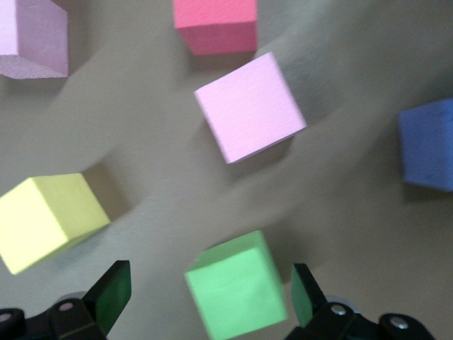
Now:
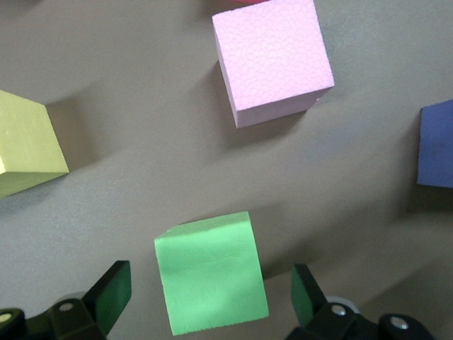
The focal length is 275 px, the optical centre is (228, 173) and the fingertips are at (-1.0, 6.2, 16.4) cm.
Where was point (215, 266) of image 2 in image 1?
[237, 284]
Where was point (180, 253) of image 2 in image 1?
[209, 277]
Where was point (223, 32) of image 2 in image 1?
[207, 102]
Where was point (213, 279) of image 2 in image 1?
[237, 293]
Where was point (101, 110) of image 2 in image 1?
[125, 168]
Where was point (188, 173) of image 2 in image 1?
[204, 207]
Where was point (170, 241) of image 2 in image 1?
[200, 268]
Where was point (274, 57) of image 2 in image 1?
[251, 114]
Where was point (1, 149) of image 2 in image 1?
[61, 225]
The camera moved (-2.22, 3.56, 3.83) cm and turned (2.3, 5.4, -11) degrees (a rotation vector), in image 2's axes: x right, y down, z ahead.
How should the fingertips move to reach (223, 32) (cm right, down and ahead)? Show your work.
In image 1: (207, 102)
Lens distortion: small
Corrected for the turn = (207, 102) rotated by (-2.3, -5.4, 11) degrees = (194, 108)
Parallax in y = 108 − 32 = 76 px
Pixels from centre = 108 − 173 = -65 px
Depth = (focal length × move down − pixels from centre × move ahead) ÷ parallax = (275 × 3.56 − (-65) × 3.83) ÷ 76 = (979 − (-248.95)) ÷ 76 = 1227.95 ÷ 76 = 16.2 cm
Right of the camera = (x − centre x) × depth ÷ focal length = (223 − 228) × 16.2 ÷ 275 = -0.3 cm
Down from the camera = (y − centre y) × depth ÷ focal length = (32 − 173) × 16.2 ÷ 275 = -8.3 cm
From the fingertips = (right, down, depth) − fingertips = (-0.3, -8.3, 16.2) − (-1.0, 6.2, 16.4) = (0.7, -14.5, -0.2) cm
If I closed now, would that point be between the fingertips? no
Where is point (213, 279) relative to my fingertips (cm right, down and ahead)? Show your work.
In image 1: (237, 293)
Lens distortion: small
Corrected for the turn = (237, 293) rotated by (-2.3, -5.4, 11) degrees = (186, 304)
Parallax in x = 186 − 213 = -27 px
Pixels from centre = 186 − 228 = -42 px
Depth = (focal length × move right − pixels from centre × move ahead) ÷ parallax = (275 × (-2.22) − (-42) × 3.83) ÷ (-27) = (-610.5 − (-160.86)) ÷ (-27) = -449.64 ÷ (-27) = 16.7 cm
Right of the camera = (x − centre x) × depth ÷ focal length = (213 − 228) × 16.7 ÷ 275 = -0.9 cm
Down from the camera = (y − centre y) × depth ÷ focal length = (279 − 173) × 16.7 ÷ 275 = 6.4 cm
From the fingertips = (right, down, depth) − fingertips = (-0.9, 6.4, 16.7) − (-1.0, 6.2, 16.4) = (0.1, 0.2, 0.3) cm
If I closed now, would that point be between the fingertips? yes
